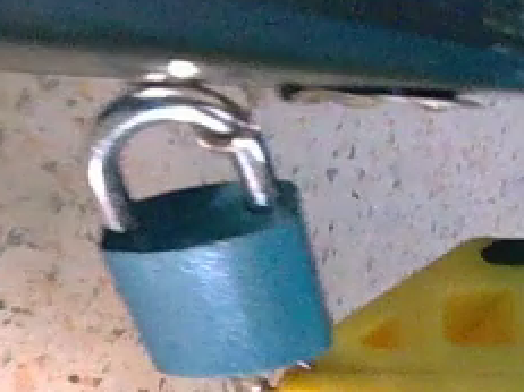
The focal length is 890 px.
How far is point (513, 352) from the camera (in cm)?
12.5
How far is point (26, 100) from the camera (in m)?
0.129
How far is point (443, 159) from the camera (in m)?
0.246
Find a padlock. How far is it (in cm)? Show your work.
Position in the image: (209, 263)
Edges: (105, 253), (297, 206)
Span in pixels = √((297 − 105)² + (253 − 206)²) = 198 px
Physical span ≈ 2.3 cm
Distance = focal length × physical span / span in pixels = 890 × 2.3 / 198 = 10.3 cm
